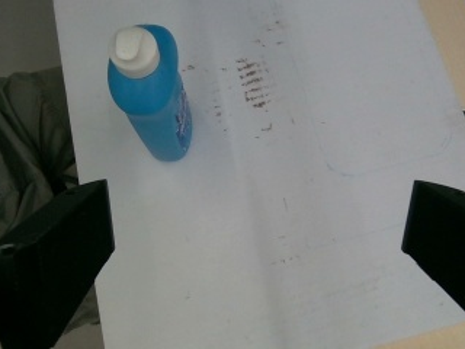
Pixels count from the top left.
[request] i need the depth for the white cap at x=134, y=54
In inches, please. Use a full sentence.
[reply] The distance between the lens and the white cap at x=134, y=54 is 8 inches.
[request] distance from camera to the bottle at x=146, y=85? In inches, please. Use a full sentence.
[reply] Looking through the camera, the bottle at x=146, y=85 is about 9 inches away.
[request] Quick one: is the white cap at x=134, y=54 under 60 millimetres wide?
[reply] Yep.
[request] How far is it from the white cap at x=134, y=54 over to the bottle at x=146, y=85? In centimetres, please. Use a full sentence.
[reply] The estimated distance from the bottle at x=146, y=85 to the white cap at x=134, y=54 is 3 centimetres.
